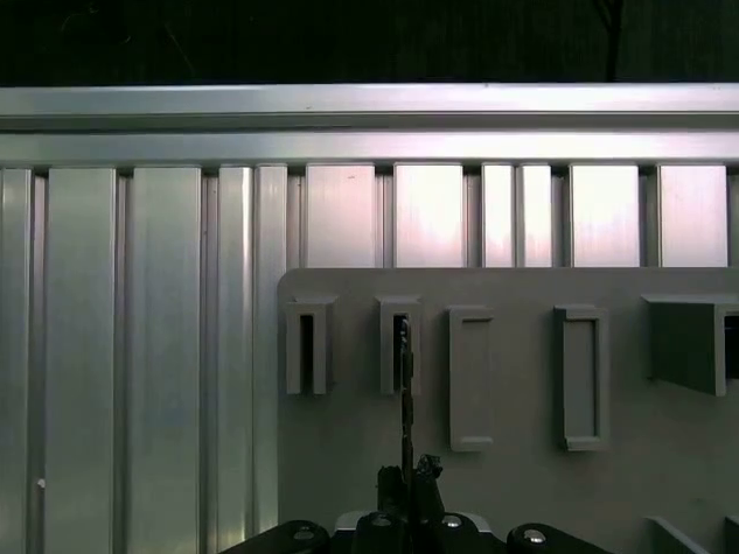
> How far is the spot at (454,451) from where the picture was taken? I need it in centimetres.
19.5 cm
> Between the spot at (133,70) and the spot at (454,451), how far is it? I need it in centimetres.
104.0 cm
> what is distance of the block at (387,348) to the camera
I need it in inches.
7.2 in
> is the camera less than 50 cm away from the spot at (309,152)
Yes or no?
yes
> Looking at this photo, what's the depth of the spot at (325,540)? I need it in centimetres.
10.6 cm
